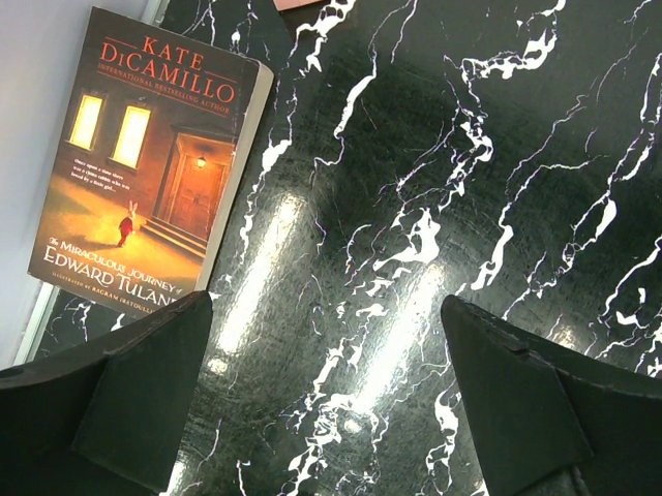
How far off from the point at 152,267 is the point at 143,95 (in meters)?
0.119

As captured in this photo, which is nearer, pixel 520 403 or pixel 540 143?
pixel 520 403

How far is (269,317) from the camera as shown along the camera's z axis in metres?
0.310

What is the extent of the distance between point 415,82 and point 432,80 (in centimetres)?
1.2

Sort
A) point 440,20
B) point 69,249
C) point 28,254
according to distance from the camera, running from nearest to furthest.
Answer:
point 440,20
point 69,249
point 28,254

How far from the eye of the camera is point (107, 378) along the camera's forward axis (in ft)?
0.262

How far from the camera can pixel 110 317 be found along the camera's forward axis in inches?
12.54

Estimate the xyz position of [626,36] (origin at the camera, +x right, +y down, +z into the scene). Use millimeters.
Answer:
(197, -144, 268)

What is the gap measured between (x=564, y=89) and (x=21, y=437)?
32.9 centimetres

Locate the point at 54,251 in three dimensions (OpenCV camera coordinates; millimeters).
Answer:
(-206, 0, 295)

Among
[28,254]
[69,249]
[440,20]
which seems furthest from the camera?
[28,254]

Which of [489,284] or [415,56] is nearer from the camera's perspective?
[415,56]

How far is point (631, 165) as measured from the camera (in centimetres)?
27.9

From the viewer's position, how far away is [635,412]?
57 mm

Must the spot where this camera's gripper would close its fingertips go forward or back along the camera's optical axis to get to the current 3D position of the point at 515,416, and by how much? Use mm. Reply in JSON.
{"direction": "back", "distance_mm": 57}

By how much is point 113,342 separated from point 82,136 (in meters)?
0.248

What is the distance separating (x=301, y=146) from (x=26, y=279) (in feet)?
0.811

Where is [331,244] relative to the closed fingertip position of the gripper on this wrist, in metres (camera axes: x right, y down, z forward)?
(0.001, -0.025, 0.150)

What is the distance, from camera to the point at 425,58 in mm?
277

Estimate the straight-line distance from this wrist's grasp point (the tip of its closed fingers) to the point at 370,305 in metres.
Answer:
0.160

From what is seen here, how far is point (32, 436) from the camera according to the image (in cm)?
6.0

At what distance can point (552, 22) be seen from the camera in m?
0.269

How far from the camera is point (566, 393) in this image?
2.88 inches

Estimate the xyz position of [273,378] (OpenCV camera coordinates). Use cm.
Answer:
(-4.6, 10.0, 31.8)

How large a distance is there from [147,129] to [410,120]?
0.183 m

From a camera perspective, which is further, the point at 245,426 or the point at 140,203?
the point at 245,426

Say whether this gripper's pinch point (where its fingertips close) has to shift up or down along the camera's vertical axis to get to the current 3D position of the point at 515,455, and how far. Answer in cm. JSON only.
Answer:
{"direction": "down", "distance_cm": 2.8}
